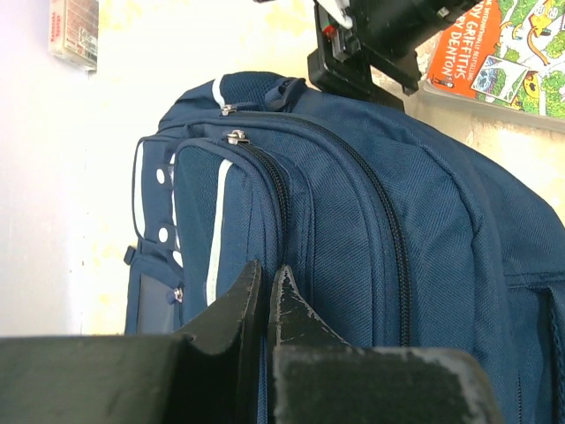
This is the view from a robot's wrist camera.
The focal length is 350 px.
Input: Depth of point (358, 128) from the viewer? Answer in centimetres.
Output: 18.9
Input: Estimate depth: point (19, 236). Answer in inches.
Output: 17.9
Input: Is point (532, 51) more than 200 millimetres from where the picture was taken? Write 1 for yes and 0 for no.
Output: 1
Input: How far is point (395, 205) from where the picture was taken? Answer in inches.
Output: 6.2
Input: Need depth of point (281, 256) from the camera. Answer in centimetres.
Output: 14.5
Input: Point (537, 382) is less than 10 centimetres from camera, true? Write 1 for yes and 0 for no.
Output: 0
